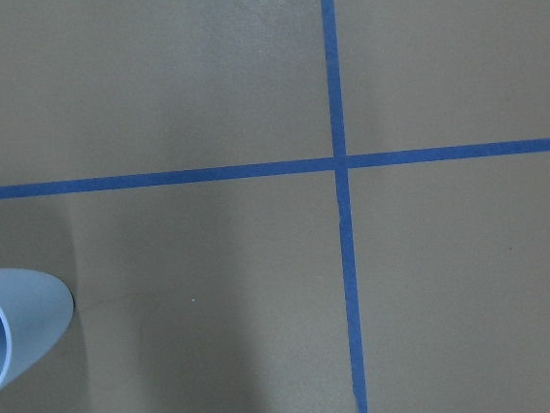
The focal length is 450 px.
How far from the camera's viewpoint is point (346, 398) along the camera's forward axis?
353mm

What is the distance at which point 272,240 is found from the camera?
14.00 inches

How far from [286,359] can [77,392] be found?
6.73 inches

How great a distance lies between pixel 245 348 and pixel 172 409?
0.077 m

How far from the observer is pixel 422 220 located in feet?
1.162

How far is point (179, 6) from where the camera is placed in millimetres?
358

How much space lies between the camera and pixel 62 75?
0.359 meters

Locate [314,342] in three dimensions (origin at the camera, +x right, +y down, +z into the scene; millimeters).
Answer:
(31, 108, 354)

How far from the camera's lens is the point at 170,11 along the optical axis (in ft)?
1.176

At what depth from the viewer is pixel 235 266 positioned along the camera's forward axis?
35.6cm

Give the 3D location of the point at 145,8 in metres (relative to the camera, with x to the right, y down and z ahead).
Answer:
(-0.103, -0.158, 0.359)

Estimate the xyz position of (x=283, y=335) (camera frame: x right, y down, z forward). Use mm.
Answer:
(7, 103, 355)

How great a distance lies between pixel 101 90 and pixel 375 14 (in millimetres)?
226

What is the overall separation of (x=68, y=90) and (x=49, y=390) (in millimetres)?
242

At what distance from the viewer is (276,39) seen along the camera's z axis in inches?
14.07

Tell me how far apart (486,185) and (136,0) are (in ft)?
1.027

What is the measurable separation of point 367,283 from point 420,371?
0.266 ft

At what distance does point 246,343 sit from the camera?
0.355 meters
